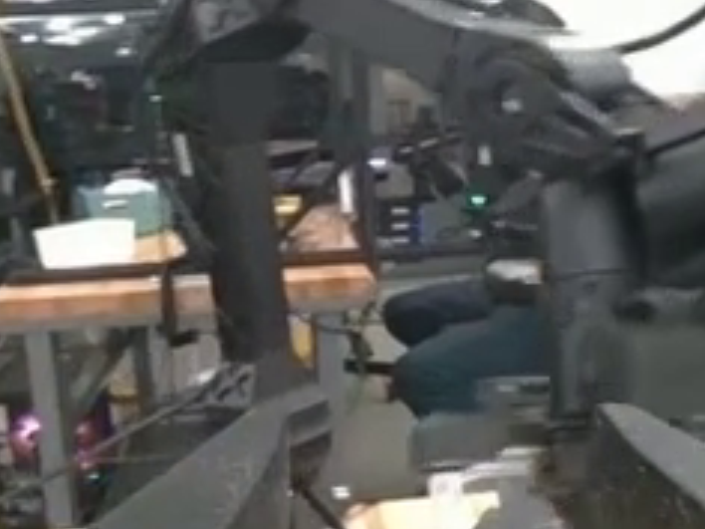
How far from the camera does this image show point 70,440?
2.096 meters

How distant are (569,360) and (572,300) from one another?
0.027 meters

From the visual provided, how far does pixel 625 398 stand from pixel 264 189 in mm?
297

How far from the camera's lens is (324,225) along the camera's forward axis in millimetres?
2269

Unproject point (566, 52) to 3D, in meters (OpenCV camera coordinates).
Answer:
(0.096, -0.095, 0.436)

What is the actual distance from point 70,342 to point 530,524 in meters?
1.795

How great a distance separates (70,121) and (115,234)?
240.7 centimetres

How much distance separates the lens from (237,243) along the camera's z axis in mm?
614

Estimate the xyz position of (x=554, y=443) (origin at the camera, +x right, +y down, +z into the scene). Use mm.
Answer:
(86, 77, 413)

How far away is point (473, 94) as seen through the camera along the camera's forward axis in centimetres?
45.1

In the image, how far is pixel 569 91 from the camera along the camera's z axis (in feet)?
1.400

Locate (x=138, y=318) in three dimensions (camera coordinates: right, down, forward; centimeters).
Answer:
(-43.1, 10.9, 196.1)

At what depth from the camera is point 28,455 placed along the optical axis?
99.76 inches

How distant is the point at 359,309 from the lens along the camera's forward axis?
78.69 inches

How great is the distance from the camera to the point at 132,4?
4455 millimetres

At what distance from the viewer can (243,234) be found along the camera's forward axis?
613 mm

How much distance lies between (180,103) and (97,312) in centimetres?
142.0
